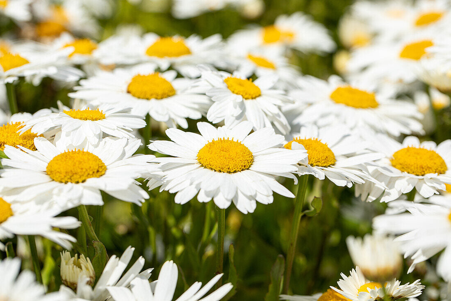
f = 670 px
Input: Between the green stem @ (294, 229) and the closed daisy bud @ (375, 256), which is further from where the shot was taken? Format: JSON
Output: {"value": "green stem"}
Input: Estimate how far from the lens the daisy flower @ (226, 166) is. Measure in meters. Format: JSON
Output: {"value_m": 0.317}
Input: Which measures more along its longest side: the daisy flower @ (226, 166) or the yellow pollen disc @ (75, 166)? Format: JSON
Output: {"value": "daisy flower"}
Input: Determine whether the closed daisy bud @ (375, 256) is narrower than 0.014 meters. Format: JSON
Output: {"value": false}
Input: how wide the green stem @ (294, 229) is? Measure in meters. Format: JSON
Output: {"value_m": 0.004}
